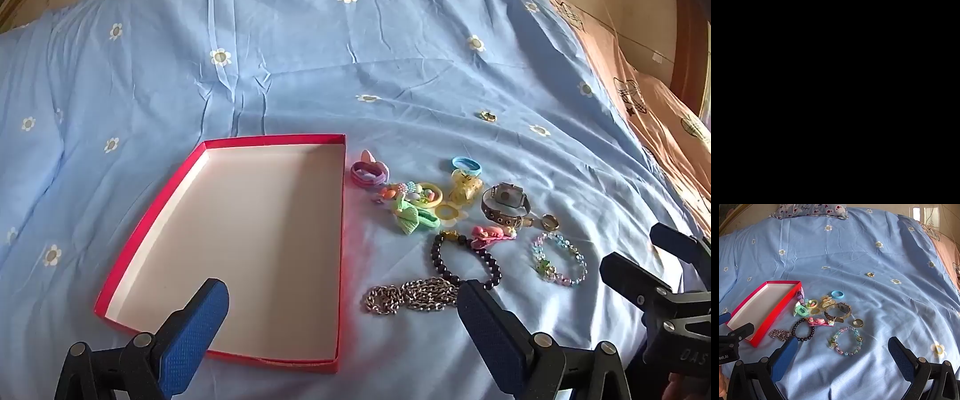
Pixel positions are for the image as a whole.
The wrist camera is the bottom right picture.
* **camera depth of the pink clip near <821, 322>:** 22.8 centimeters
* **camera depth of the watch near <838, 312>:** 26.8 centimeters
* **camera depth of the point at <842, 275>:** 41.9 centimeters
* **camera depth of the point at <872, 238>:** 52.8 centimeters
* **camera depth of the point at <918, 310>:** 24.0 centimeters
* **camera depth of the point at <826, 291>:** 35.4 centimeters
